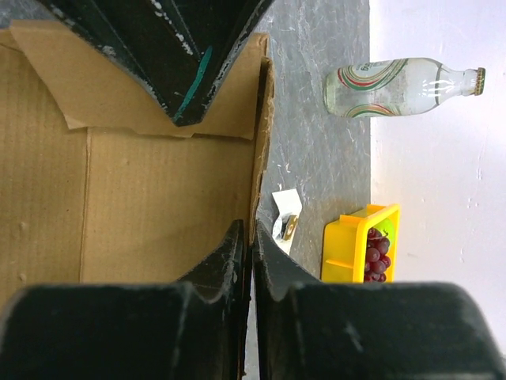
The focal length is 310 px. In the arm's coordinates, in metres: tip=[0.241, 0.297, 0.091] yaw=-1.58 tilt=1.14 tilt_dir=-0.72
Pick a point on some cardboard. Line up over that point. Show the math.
Cardboard: at (104, 205)
Where the gripper would land: (181, 217)
Offset right in the picture ~ -0.028 m
Offset up in the picture ~ 0.009 m
Picture right, in the arm's axes = (cos(yaw), sin(yaw)) = (cos(-1.58), sin(-1.58)) = (-0.009, -1.000)
Picture up, in the arm's axes = (-sin(yaw), cos(yaw)) = (1.000, -0.009)
Move = offset right * picture right + offset up * picture up = -0.028 * (-0.009, -1.000) + 0.009 * (1.000, -0.009) = (0.009, 0.028) m
Target = tip + move = (0.241, 0.297) + (0.009, 0.028) = (0.250, 0.325) m
Distance to move = sqrt(0.009**2 + 0.028**2) = 0.029 m
Already lined up (within 0.02 m)? 0.029 >= 0.02, so no
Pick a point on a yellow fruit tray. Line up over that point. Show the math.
Yellow fruit tray: at (345, 237)
Where the gripper would land: (181, 217)
Offset right in the picture ~ 0.291 m
Offset up in the picture ~ -0.078 m
Picture right, in the arm's axes = (cos(yaw), sin(yaw)) = (cos(-1.58), sin(-1.58)) = (-0.009, -1.000)
Picture up, in the arm's axes = (-sin(yaw), cos(yaw)) = (1.000, -0.009)
Move = offset right * picture right + offset up * picture up = 0.291 * (-0.009, -1.000) + (-0.078) * (1.000, -0.009) = (-0.081, -0.290) m
Target = tip + move = (0.241, 0.297) + (-0.081, -0.290) = (0.160, 0.007) m
Distance to move = sqrt((-0.081)**2 + (-0.290)**2) = 0.301 m
Already lined up (within 0.02 m)? 0.301 >= 0.02, so no
